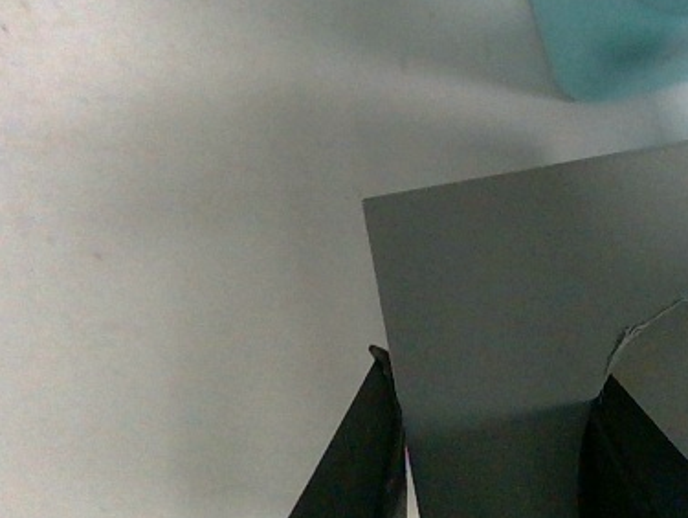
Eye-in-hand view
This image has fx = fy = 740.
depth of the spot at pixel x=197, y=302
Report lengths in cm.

21.3 cm.

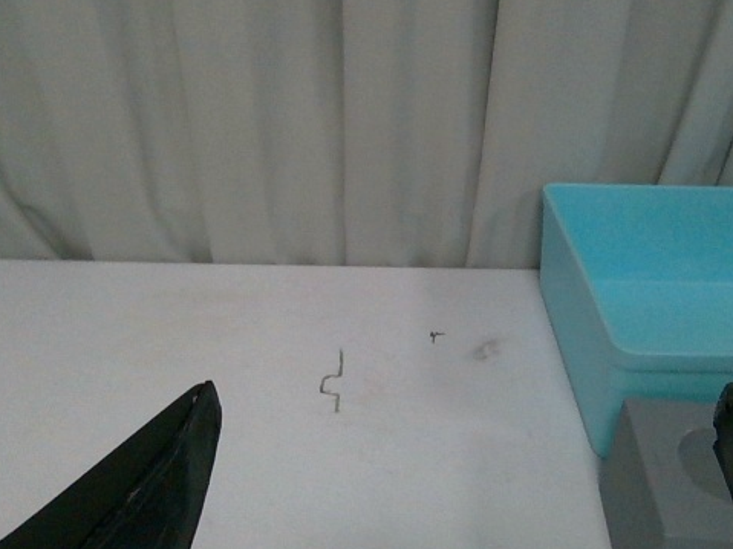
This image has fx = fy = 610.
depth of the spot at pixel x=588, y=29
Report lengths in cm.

45.5 cm.

